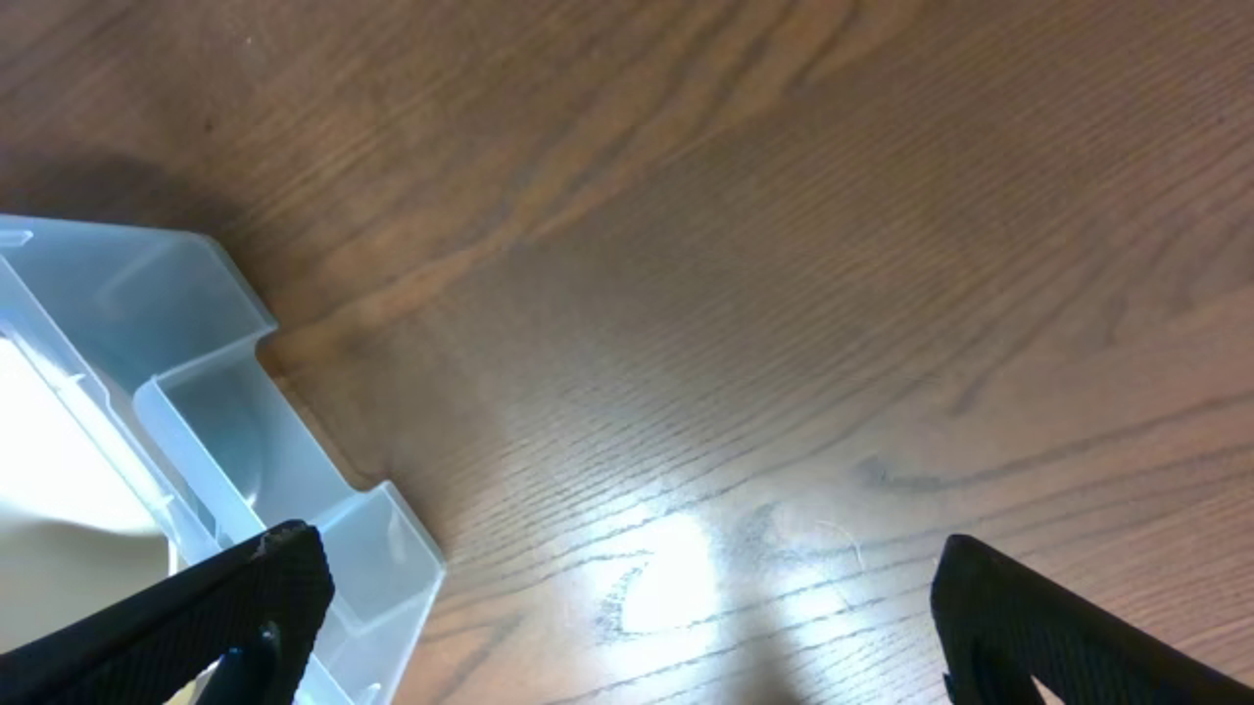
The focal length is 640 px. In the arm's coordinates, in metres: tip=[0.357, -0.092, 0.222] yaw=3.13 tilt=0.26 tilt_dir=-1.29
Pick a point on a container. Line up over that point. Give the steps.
Container: at (138, 322)
Spot straight below the gripper: (658, 335)
Gap right in the picture: about -0.226 m
Gap up in the picture: about 0.011 m
Picture right, in the arm's axes = (cos(yaw), sin(yaw)) = (cos(3.13), sin(3.13)) = (-1.000, 0.012)
Picture up, in the arm's axes = (-sin(yaw), cos(yaw)) = (-0.012, -1.000)
Move = gap right * picture right + gap up * picture up = -0.226 * (-1.000, 0.012) + 0.011 * (-0.012, -1.000) = (0.226, -0.014) m
Target = tip + move = (0.357, -0.092) + (0.226, -0.014) = (0.583, -0.106) m
Distance to move = sqrt(0.226^2 + (-0.014)^2) = 0.226 m
Lined up to begin with (within 0.02 m)? 0.226 >= 0.02, so no
